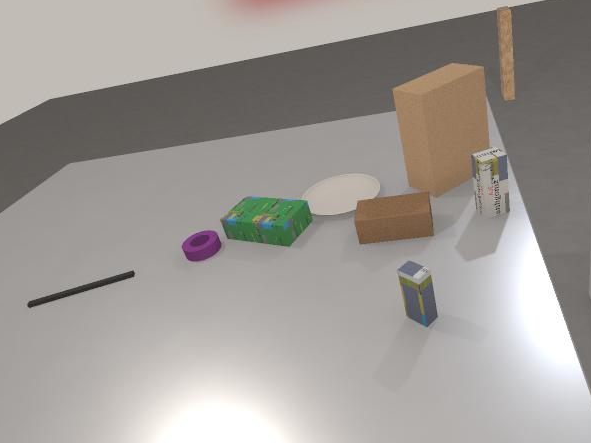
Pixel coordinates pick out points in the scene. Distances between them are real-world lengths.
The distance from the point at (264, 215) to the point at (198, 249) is 112 millimetres.
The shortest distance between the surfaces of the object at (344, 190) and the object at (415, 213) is 29 millimetres.
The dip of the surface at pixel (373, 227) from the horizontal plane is 90 degrees.
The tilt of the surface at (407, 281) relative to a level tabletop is 90 degrees.
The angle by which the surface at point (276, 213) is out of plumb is 90 degrees.
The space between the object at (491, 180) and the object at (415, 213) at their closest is 63 millimetres.
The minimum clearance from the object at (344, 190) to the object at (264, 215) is 5 millimetres.
